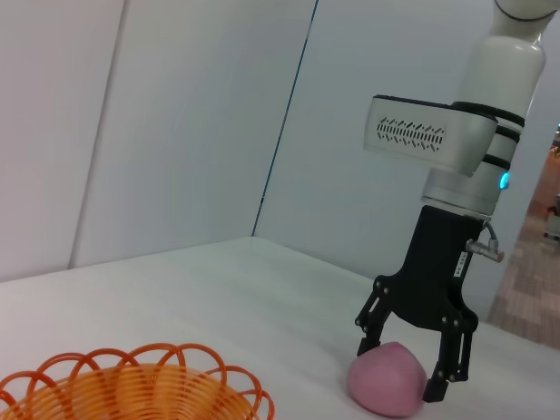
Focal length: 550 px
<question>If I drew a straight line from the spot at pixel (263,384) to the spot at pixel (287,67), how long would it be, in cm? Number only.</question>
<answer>53.3</answer>
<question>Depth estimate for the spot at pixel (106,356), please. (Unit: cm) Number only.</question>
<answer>41.9</answer>
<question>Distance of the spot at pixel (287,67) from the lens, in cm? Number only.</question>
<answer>83.9</answer>
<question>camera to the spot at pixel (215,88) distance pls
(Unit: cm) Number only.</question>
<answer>69.5</answer>
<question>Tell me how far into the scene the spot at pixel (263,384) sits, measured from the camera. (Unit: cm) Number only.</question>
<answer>44.2</answer>
